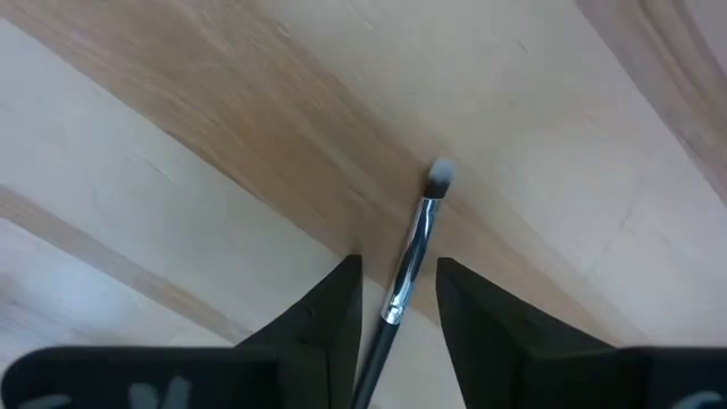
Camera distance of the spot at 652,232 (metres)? 0.114 m.
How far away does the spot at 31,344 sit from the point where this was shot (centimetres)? 10.4 cm.
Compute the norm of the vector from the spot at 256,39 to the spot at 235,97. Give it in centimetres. 1.4 cm.
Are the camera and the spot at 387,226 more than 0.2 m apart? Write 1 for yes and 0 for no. 0
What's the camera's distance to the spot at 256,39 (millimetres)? 82 mm.
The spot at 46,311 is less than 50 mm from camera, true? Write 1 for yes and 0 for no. 0
